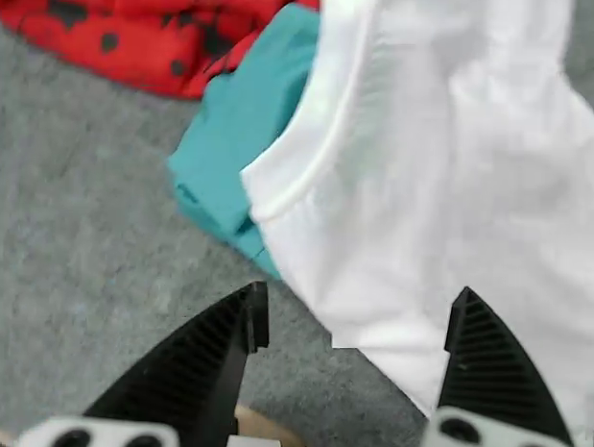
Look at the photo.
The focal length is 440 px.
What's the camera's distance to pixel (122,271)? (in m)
I'd say 0.261 metres.

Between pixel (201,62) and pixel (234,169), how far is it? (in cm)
Looks like 6.9 centimetres.

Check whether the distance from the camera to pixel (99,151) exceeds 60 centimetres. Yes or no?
No

